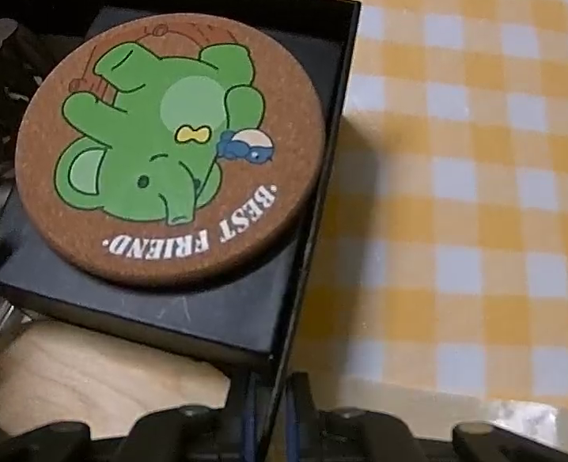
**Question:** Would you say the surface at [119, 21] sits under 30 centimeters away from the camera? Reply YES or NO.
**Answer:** YES

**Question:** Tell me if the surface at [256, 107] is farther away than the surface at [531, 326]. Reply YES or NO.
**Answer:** NO

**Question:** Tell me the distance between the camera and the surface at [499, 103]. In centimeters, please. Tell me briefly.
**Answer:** 25.2 centimeters from the camera.

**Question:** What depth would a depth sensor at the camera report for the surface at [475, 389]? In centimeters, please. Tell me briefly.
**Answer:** Estimated at 20.7 centimeters.

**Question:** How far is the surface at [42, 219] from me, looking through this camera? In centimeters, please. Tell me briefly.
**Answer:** Estimated at 16.5 centimeters.

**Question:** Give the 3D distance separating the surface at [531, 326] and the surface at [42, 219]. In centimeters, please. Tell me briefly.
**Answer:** Estimated: 18.2 centimeters.

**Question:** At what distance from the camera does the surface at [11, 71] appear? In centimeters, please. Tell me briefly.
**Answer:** 20.2 centimeters.

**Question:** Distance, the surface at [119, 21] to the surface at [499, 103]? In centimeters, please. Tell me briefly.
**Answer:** My estimate is 16.8 centimeters.

